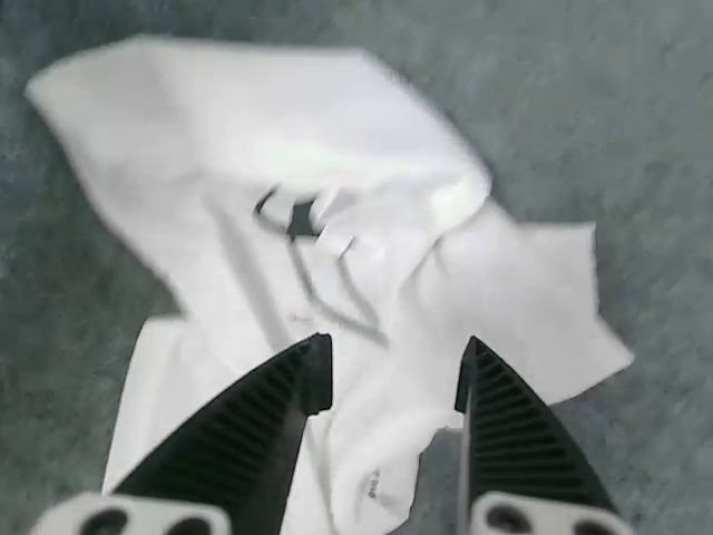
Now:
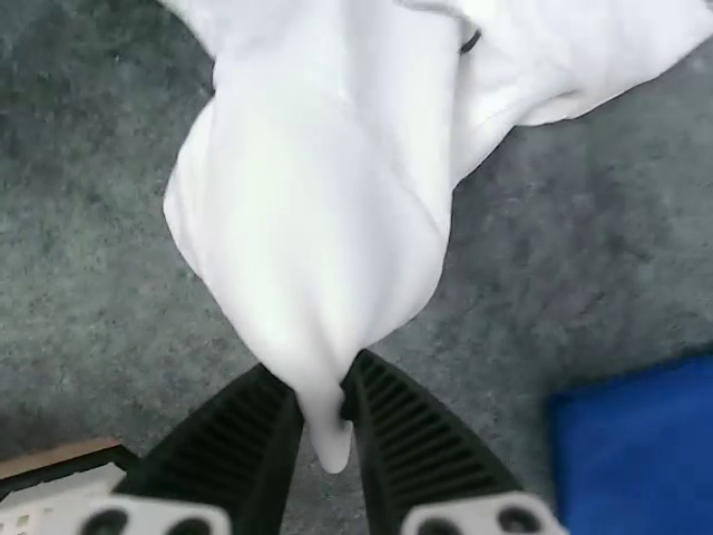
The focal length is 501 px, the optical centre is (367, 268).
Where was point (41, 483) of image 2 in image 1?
out of view
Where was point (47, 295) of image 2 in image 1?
out of view
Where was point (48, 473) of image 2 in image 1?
out of view
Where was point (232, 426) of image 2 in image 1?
on the gripper
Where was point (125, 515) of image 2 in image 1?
on the gripper
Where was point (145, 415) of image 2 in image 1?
out of view
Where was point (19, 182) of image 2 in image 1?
out of view
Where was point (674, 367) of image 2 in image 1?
out of view
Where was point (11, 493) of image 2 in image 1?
out of view
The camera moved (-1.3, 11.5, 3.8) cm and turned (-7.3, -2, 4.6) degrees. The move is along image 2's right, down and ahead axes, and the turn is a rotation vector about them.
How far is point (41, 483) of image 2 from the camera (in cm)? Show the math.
Match in image 1: out of view, so can't triangulate
Estimated depth ≈ 23.0 cm
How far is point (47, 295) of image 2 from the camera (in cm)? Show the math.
Match in image 1: out of view, so can't triangulate
Estimated depth ≈ 21.7 cm
